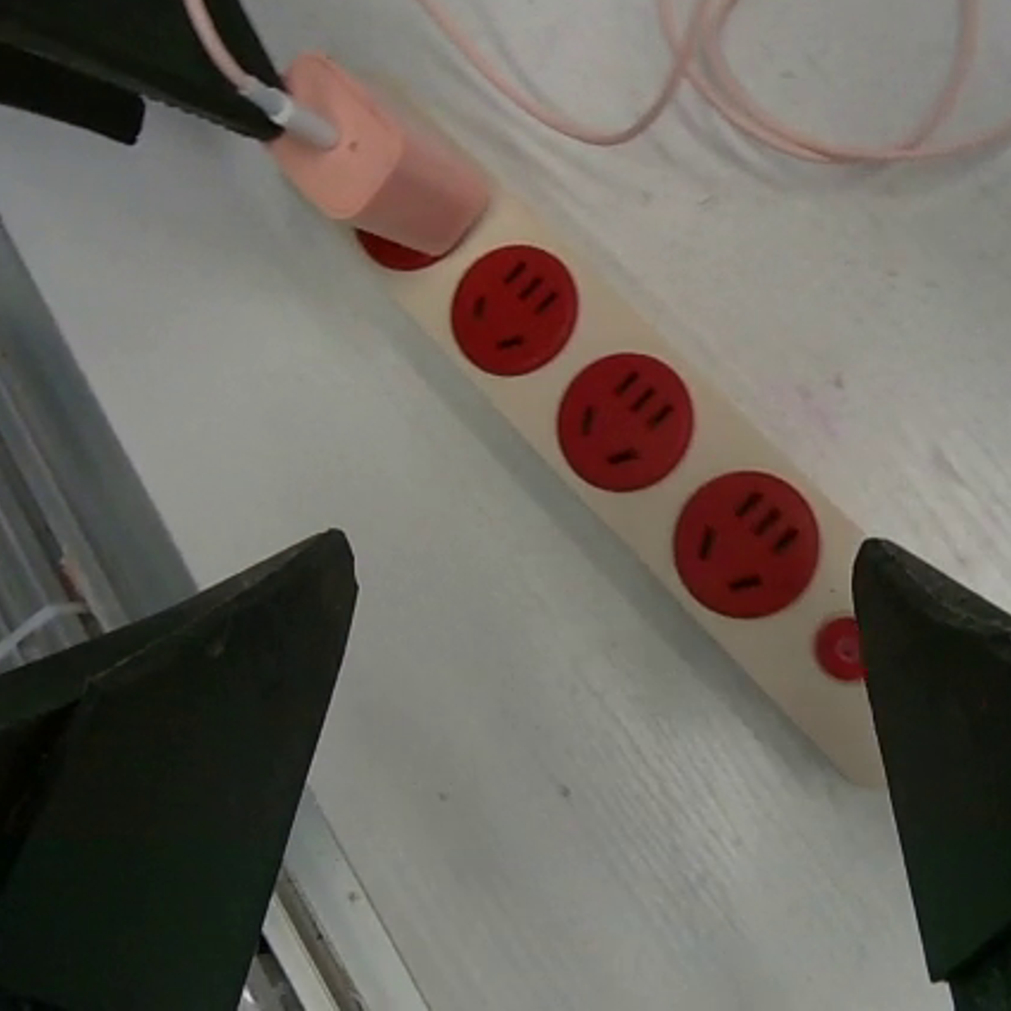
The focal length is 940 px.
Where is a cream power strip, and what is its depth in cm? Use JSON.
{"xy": [648, 441], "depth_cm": 24.2}
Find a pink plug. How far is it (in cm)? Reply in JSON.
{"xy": [388, 179], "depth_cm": 21.9}
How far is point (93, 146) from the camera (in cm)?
33.3
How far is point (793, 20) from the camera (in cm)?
27.9
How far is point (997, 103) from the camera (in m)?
0.263
